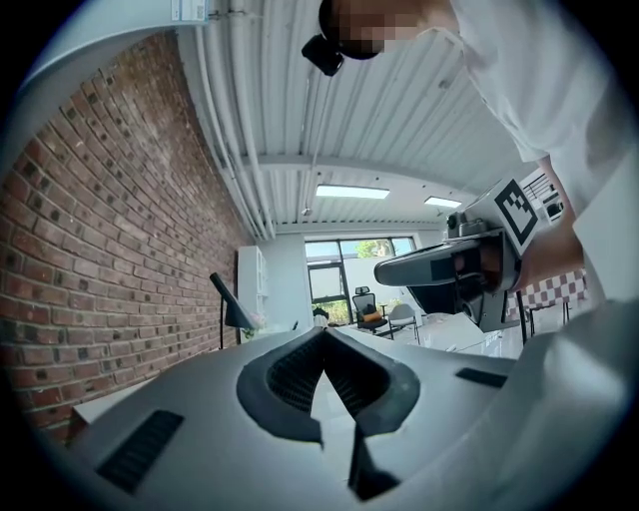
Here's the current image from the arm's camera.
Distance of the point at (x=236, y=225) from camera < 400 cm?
Yes.
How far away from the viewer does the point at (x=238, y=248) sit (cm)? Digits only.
211.0
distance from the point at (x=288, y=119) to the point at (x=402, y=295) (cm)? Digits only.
425.6
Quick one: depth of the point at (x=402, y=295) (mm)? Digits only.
3565
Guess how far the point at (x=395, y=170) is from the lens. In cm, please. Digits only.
210.8
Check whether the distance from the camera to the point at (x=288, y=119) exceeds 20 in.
Yes.
